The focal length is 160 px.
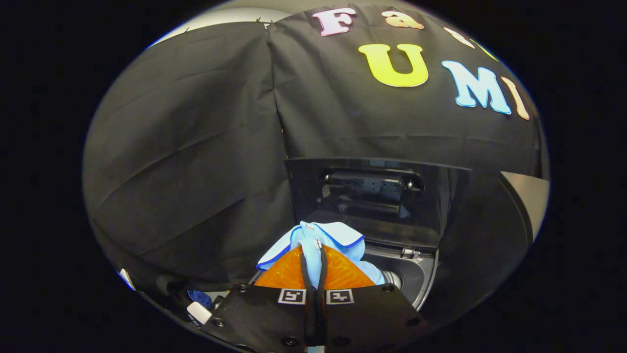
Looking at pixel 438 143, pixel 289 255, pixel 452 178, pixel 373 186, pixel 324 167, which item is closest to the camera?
pixel 289 255

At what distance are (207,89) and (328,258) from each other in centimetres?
81.5

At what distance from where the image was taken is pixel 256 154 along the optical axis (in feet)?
2.272

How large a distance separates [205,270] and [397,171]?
36.69 inches

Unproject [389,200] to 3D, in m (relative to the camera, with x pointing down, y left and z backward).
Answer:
(0.036, -0.129, -0.271)

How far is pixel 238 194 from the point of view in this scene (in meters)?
0.660

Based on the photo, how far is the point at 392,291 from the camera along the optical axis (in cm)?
6.0

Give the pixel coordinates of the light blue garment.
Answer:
[321,237]

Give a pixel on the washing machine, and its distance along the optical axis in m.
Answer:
(416, 274), 0.236 m

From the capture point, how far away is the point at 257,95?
0.630 m

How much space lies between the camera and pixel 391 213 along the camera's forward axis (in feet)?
0.931

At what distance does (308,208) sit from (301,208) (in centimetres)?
2.4

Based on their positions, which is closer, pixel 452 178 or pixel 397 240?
pixel 452 178

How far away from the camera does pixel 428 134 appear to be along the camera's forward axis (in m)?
0.584

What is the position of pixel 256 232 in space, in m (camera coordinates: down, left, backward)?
(0.283, 0.311, -0.732)

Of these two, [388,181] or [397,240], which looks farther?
[397,240]

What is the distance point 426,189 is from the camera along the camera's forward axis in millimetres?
218

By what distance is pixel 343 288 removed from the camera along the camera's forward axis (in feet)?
0.245

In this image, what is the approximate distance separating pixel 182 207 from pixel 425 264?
0.822 m
